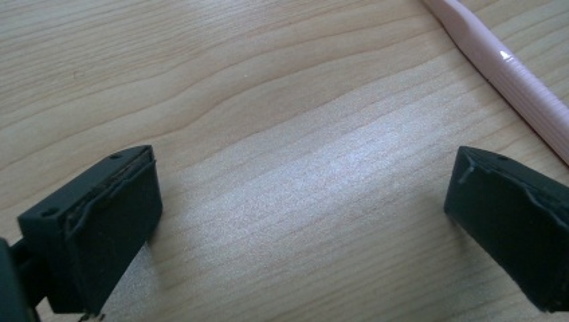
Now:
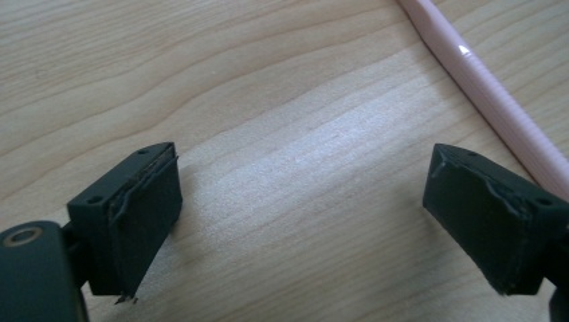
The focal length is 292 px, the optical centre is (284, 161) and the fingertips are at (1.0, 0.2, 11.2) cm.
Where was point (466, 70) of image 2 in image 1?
[507, 75]
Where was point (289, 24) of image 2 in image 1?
[321, 31]
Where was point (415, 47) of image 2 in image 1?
[450, 54]
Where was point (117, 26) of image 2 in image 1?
[153, 31]
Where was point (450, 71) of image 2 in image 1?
[488, 78]
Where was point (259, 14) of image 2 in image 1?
[292, 21]
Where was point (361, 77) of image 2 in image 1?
[396, 82]
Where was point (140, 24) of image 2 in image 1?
[175, 30]
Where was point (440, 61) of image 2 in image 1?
[478, 67]
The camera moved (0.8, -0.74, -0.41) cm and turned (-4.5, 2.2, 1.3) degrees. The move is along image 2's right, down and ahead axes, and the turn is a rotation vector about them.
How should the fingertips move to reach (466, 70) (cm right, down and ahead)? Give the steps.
Match in image 1: (507, 75)
Lens distortion: small
Without the rotation = (507, 75) rotated by (4.5, -2.2, -1.3) degrees = (493, 47)
Shift in x = 493 − 466 = 27 px
Pixels from centre = 493 − 284 = 209 px
Depth = (focal length × move right − pixels from centre × move ahead) / shift = (292 × 0.8 − 209 × (-0.41)) / 27 = (233.6 − (-85.69)) / 27 = 319.29 / 27 = 11.8 cm
Right of the camera = (x − centre x) × depth / focal length = (466 − 284) × 11.8 / 292 = 7.4 cm
Down from the camera = (y − centre y) × depth / focal length = (70 − 161) × 11.8 / 292 = -3.7 cm
Offset = (right, down, depth) − fingertips = (7.4, -3.7, 11.8) − (1.0, 0.2, 11.2) = (6.4, -3.9, 0.6) cm
Between the fingers? no
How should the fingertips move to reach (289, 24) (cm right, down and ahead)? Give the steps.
Match in image 1: (321, 31)
Lens distortion: small
Without the rotation = (321, 31) rotated by (4.5, -2.2, -1.3) degrees = (308, 2)
Shift in y = 2 − 24 = -22 px
Pixels from centre = 2 − 161 = -159 px
Depth = (focal length × move down − pixels from centre × move ahead) / shift = (292 × (-0.74) − (-159) × (-0.41)) / (-22) = (-216.08 − 65.19) / (-22) = -281.27 / (-22) = 12.8 cm
Right of the camera = (x − centre x) × depth / focal length = (289 − 284) × 12.8 / 292 = 0.2 cm
Down from the camera = (y − centre y) × depth / focal length = (24 − 161) × 12.8 / 292 = -6.0 cm
Offset = (right, down, depth) − fingertips = (0.2, -6.0, 12.8) − (1.0, 0.2, 11.2) = (-0.8, -6.2, 1.6) cm
Between the fingers? no
